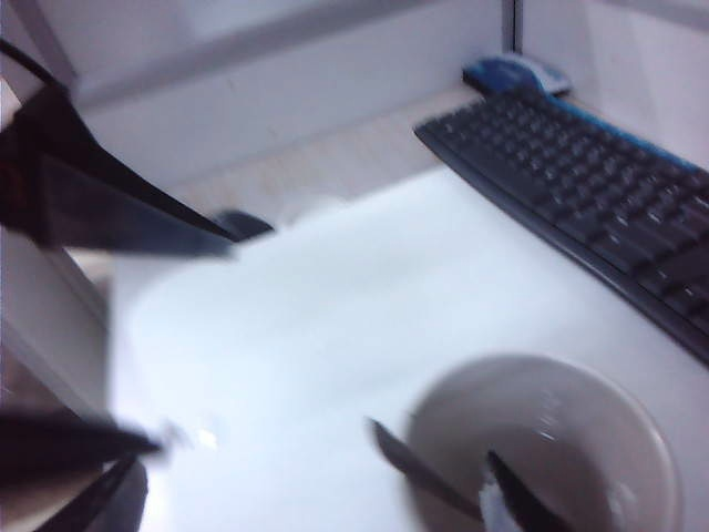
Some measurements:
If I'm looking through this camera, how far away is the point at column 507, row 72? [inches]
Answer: 26.8 inches
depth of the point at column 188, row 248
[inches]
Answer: 7.3 inches
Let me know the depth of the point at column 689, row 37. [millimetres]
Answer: 468 millimetres
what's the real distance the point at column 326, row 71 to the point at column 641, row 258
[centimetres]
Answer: 46.5 centimetres
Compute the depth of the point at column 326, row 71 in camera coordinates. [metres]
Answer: 0.655 metres
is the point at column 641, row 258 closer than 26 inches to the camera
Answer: yes
